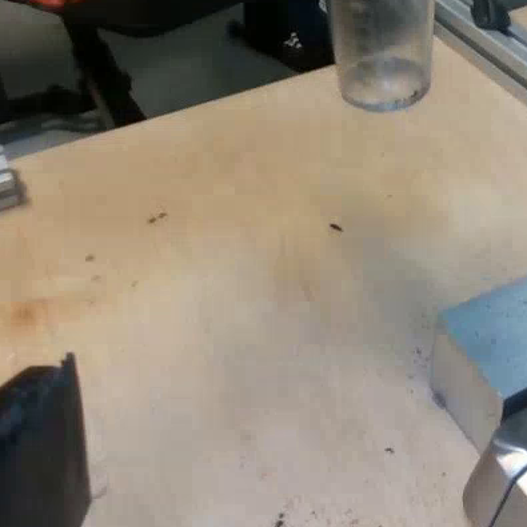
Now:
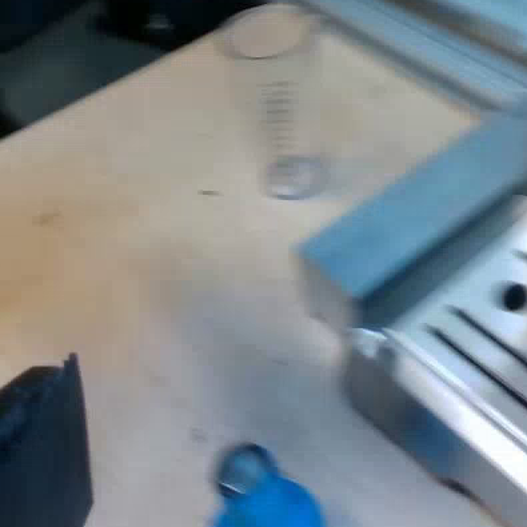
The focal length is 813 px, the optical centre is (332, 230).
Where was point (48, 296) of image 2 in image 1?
[141, 307]
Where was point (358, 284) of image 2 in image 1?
[509, 381]
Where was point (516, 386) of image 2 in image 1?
out of view
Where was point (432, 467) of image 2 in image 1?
out of view
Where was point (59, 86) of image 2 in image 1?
[187, 84]
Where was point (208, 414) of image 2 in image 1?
[295, 491]
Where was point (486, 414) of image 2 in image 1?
out of view
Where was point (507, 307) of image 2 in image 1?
out of view
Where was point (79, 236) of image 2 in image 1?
[187, 246]
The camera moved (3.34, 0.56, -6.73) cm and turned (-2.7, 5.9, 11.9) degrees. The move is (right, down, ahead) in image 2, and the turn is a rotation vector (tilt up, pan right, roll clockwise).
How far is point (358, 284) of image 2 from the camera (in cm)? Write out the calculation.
In image 1: (509, 381)
Lens distortion: small
With the camera's turn undone = (509, 381) rotated by (2.7, -5.9, -11.9) degrees = (445, 309)
Shift in x = 445 - 358 = 87 px
Pixels from centre = 445 - 332 = 113 px
Depth = (focal length * move right - pixels from centre * move ahead) / shift = (813 * 3.34 - 113 * (-6.73)) / 87 = (2715.42 - (-760.49)) / 87 = 3475.91 / 87 = 40.0 cm
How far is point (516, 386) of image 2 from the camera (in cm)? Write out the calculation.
In image 1: out of view, so can't triangulate
Depth: about 34.6 cm
